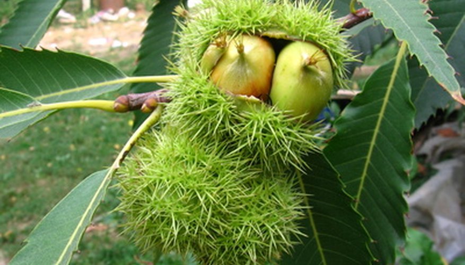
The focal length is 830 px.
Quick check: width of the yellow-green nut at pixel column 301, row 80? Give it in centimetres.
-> 2.0 centimetres
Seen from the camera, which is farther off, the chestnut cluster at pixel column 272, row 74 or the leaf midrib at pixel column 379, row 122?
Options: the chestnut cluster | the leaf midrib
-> the leaf midrib
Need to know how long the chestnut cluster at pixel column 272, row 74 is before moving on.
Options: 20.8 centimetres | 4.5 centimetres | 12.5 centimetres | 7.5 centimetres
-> 4.5 centimetres
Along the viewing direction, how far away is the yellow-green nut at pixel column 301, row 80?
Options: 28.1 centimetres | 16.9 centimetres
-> 28.1 centimetres
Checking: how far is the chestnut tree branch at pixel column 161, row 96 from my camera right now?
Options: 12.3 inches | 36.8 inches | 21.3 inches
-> 12.3 inches
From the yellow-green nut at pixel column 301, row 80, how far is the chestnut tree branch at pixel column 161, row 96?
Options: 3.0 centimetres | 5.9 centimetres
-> 5.9 centimetres
